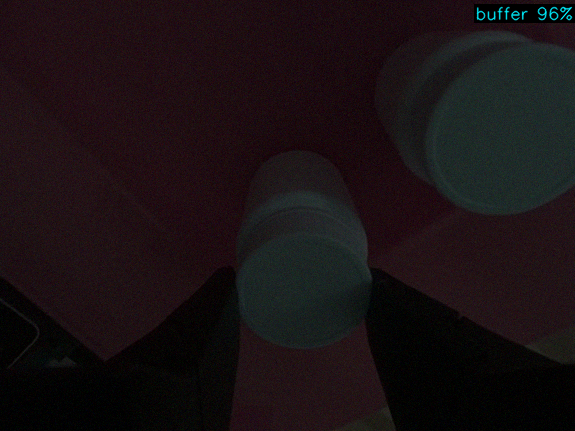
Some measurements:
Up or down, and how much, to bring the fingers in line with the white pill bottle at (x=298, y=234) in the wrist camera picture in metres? up: 0.018 meters
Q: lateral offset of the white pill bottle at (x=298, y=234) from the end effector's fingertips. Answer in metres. left: 0.003 meters
